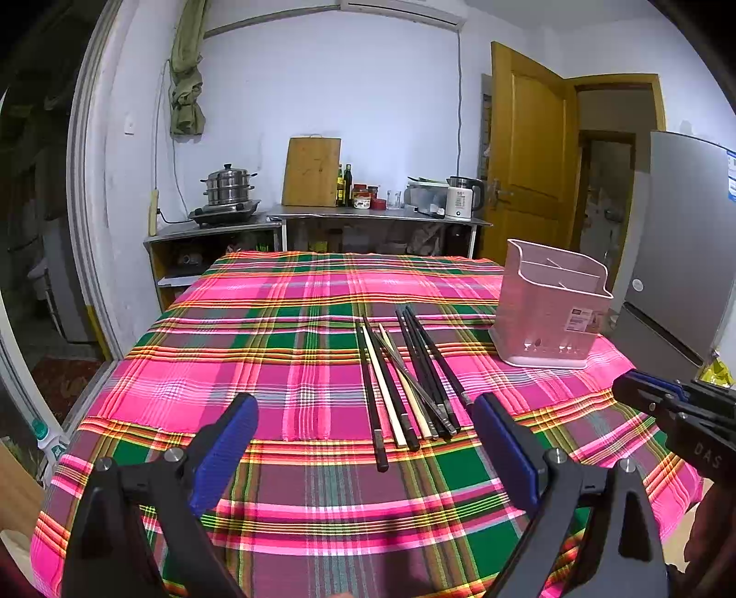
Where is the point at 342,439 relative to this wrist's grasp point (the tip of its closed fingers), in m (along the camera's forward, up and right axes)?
(0.090, -0.067, -0.018)

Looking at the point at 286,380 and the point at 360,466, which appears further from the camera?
the point at 286,380

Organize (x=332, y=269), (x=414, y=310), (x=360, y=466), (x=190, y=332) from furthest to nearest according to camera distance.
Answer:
(x=332, y=269), (x=414, y=310), (x=190, y=332), (x=360, y=466)

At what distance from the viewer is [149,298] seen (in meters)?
1.159

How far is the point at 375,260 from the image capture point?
663 millimetres

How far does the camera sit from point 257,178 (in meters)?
1.492

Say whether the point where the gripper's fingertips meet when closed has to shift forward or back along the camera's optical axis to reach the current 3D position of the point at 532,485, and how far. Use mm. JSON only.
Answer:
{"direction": "back", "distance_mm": 74}

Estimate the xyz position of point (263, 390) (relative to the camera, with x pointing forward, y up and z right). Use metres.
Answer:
(0.265, -0.075, -0.100)

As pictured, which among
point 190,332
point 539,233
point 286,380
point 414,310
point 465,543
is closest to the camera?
point 465,543

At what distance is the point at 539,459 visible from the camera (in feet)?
0.205

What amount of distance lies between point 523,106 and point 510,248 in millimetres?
1667

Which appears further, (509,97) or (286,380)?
(509,97)

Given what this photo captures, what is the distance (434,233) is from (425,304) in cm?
135.7

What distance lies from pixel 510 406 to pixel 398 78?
6.326ft

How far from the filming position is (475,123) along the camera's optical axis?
4.967ft

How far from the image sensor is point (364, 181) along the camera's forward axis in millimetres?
1610

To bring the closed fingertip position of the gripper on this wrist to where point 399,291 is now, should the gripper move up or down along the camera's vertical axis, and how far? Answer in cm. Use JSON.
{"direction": "up", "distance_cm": 7.6}

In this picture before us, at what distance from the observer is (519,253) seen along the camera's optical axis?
0.294 metres

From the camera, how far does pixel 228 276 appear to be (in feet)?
1.750

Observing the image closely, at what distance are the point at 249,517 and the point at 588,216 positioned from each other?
3997 millimetres

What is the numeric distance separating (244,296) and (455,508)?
0.428 metres

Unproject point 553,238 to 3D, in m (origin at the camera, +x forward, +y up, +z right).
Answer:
(1.645, 0.557, 1.356)

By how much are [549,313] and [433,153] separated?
170.1 centimetres

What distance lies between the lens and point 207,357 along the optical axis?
0.983 ft

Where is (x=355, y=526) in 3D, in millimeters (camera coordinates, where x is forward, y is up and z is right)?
(151, -140, -5)

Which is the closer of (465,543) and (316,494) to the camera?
(465,543)

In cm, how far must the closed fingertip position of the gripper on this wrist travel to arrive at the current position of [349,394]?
14.4
